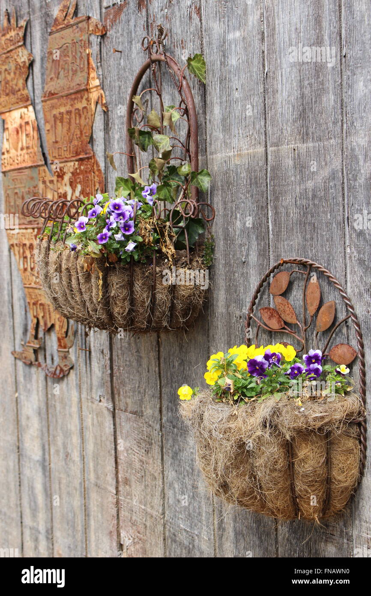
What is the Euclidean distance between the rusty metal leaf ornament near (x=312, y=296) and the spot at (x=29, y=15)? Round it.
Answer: ~124cm
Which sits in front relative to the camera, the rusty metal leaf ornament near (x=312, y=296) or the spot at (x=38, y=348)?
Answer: the rusty metal leaf ornament near (x=312, y=296)
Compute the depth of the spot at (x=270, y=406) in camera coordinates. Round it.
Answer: ~156cm
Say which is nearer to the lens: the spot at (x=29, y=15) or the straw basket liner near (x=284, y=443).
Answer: the straw basket liner near (x=284, y=443)
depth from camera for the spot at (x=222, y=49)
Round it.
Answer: ~182cm
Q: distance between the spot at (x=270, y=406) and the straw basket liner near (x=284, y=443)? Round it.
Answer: ~7cm
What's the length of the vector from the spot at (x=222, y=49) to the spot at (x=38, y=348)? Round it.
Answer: ~106cm
